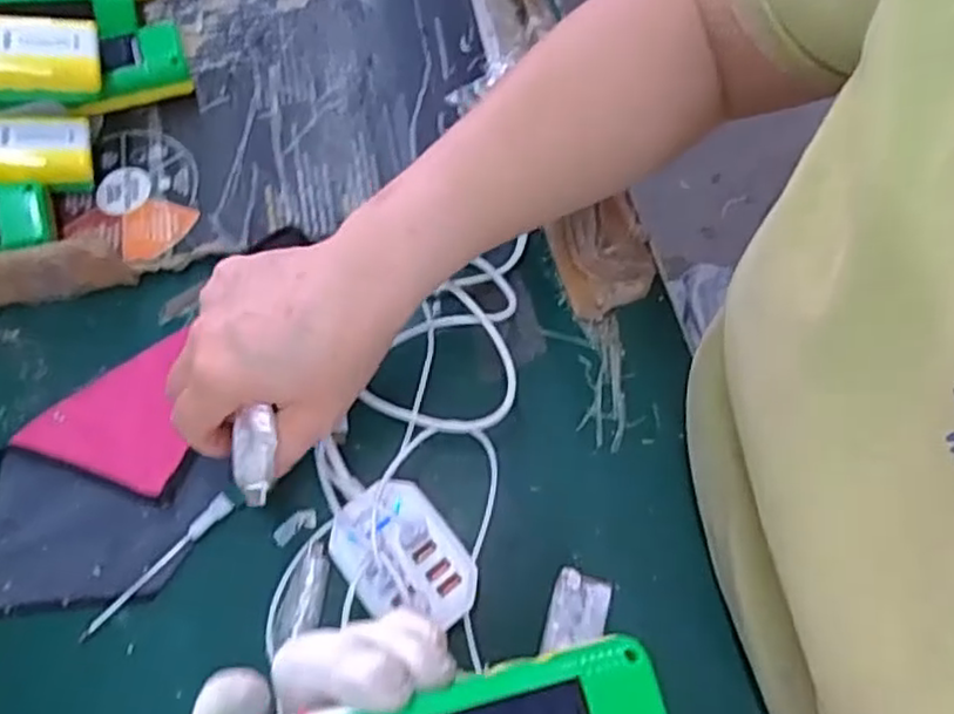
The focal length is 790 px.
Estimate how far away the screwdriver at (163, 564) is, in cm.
39.4
